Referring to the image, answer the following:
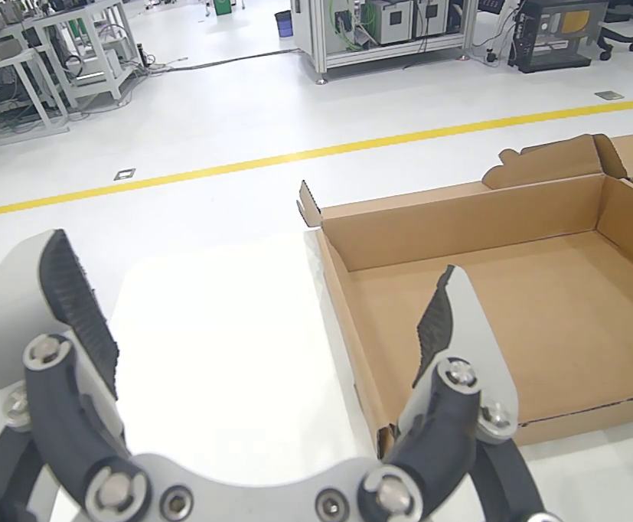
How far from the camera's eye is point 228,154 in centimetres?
216.2

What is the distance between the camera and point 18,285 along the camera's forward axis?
7.7 centimetres

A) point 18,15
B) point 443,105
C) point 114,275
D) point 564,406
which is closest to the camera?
point 564,406

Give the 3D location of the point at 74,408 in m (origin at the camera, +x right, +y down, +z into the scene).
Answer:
(-0.047, 0.029, 0.065)

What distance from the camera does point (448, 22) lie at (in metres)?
2.985

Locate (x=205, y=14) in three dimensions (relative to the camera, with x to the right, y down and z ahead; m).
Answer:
(-1.647, -3.757, 5.171)

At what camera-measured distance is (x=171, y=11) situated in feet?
17.217

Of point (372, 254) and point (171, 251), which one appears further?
point (171, 251)

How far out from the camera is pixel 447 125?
2202 millimetres

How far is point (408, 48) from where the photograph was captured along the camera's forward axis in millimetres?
2872

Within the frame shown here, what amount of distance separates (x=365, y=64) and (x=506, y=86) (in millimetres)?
1109

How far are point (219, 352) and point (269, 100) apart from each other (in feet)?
8.934

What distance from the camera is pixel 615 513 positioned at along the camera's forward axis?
9.89 inches

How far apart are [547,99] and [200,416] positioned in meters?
2.761

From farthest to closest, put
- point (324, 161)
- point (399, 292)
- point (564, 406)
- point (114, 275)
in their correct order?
point (324, 161)
point (114, 275)
point (399, 292)
point (564, 406)

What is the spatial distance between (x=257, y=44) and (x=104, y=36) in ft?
5.313

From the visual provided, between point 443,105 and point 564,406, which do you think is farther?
point 443,105

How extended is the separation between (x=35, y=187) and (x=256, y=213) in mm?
1617

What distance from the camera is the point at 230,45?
4.015 meters

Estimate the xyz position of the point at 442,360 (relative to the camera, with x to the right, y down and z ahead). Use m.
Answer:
(0.029, 0.023, 0.090)

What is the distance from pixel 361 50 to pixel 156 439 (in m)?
3.160

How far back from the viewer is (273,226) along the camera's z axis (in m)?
1.633

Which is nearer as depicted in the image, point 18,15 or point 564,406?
point 564,406
